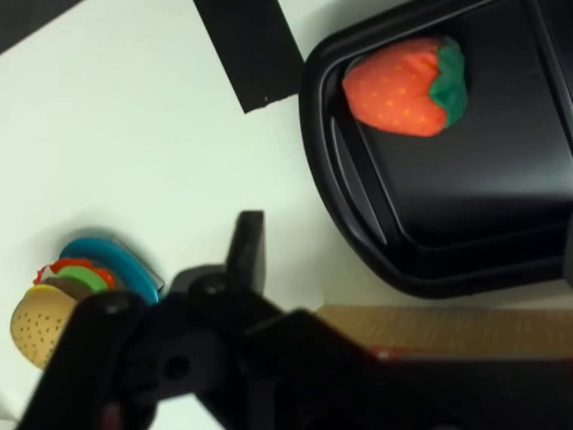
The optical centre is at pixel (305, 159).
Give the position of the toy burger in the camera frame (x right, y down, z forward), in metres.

(-0.178, 0.114, 0.382)

